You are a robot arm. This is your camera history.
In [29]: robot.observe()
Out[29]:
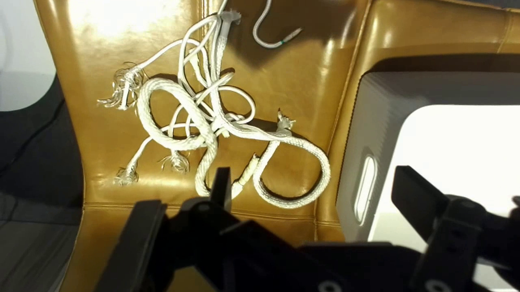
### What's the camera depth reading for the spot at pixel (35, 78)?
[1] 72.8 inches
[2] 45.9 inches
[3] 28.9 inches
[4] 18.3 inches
[2] 45.9 inches

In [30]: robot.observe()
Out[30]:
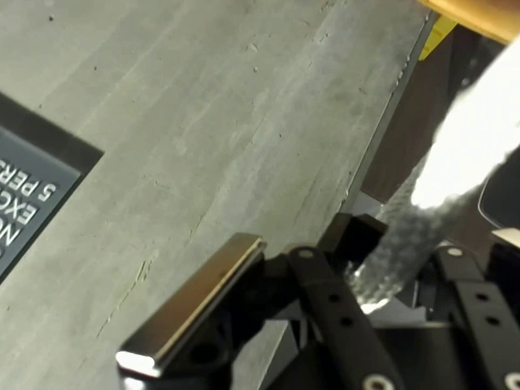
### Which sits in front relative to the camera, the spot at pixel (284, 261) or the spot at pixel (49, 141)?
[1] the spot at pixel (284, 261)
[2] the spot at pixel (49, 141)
[1] the spot at pixel (284, 261)

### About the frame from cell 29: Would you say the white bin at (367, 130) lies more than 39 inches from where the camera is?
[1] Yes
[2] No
[2] No

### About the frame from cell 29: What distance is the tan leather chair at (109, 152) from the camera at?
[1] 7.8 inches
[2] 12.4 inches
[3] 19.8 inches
[3] 19.8 inches

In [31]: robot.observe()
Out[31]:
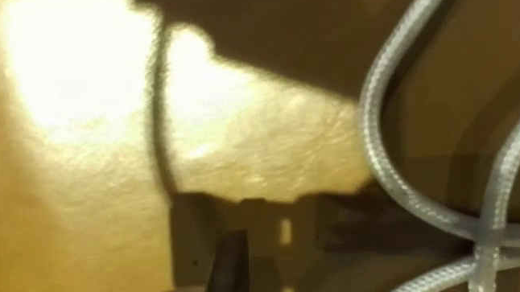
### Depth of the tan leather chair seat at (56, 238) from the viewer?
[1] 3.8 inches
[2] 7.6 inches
[2] 7.6 inches

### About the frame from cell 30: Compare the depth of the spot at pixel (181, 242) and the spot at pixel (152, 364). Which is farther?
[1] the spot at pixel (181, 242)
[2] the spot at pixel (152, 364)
[1] the spot at pixel (181, 242)

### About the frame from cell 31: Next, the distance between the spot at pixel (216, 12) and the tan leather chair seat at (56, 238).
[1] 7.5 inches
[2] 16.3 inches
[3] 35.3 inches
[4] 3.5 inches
[4] 3.5 inches

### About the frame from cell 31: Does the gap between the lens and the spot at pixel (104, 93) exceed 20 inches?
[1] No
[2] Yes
[1] No

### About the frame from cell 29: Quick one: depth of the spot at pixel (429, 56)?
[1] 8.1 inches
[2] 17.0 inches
[2] 17.0 inches

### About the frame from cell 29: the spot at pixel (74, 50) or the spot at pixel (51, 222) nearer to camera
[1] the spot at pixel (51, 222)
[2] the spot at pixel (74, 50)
[2] the spot at pixel (74, 50)

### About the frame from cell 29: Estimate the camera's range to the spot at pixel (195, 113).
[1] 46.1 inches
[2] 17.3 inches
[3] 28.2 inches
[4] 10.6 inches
[2] 17.3 inches

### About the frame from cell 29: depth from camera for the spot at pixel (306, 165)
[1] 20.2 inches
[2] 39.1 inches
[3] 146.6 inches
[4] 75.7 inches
[1] 20.2 inches

